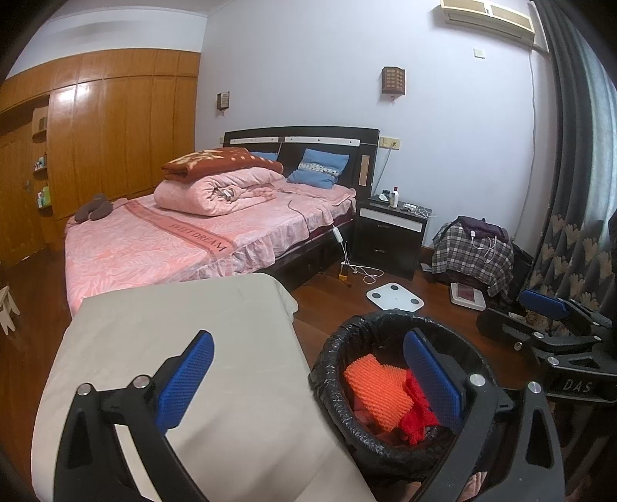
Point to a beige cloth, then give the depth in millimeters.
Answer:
[174, 340], 387 millimeters

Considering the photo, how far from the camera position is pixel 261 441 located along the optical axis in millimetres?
246

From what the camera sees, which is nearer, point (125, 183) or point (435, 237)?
point (435, 237)

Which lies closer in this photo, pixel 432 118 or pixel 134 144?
pixel 432 118

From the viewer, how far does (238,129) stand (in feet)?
7.95

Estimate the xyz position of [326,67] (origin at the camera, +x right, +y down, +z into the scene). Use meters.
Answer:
(0.164, -1.787, 1.605)

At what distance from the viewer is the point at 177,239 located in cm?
93.0

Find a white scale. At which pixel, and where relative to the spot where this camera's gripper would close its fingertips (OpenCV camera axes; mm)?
(393,295), offset (529, 167, 1259)

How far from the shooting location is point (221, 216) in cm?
119.3

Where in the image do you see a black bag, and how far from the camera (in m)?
(336, 348), 0.368 m

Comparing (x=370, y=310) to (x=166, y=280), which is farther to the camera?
(x=370, y=310)

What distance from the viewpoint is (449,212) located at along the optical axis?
157.2 cm

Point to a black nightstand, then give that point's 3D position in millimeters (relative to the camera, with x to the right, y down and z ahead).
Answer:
(390,236), at (561, -187, 1553)

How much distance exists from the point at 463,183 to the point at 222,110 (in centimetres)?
286.1

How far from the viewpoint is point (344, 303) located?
1.34m

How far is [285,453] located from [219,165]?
1.27 metres

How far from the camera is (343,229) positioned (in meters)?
1.67

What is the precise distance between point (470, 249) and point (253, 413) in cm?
160.4

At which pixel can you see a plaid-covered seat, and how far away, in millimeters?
(474,251), 1317 millimeters

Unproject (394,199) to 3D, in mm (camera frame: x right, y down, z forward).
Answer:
(588, -437, 1506)

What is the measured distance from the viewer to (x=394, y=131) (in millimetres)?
1572

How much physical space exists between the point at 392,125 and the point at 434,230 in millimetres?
903
